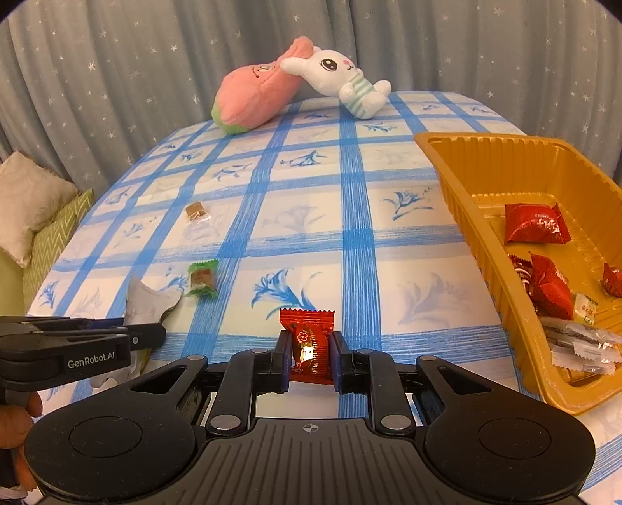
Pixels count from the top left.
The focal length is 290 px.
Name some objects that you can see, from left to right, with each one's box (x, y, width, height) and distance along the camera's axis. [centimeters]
1. green patterned cushion: [54, 189, 40, 34]; 73.8 cm
2. green candy packet: [187, 259, 31, 39]; 23.2 cm
3. brown candy: [190, 269, 25, 20]; 23.5 cm
4. pink plush toy: [211, 36, 102, 98]; 43.2 cm
5. white bunny plush toy: [280, 46, 111, 73]; 39.5 cm

